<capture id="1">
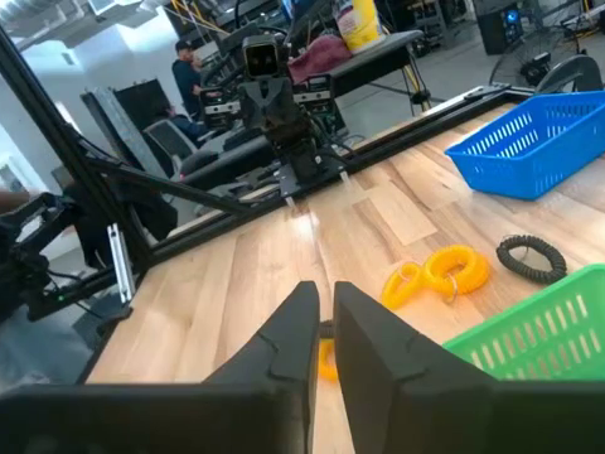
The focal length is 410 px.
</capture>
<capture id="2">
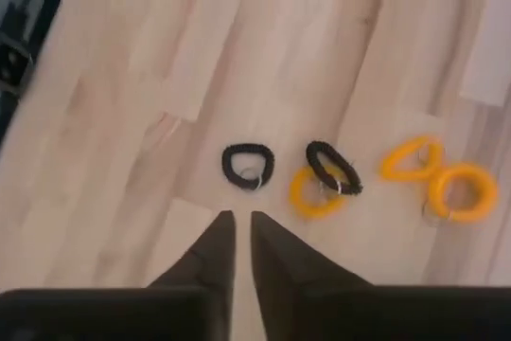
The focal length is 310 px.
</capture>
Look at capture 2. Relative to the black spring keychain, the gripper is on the left.
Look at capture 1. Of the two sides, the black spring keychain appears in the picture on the right.
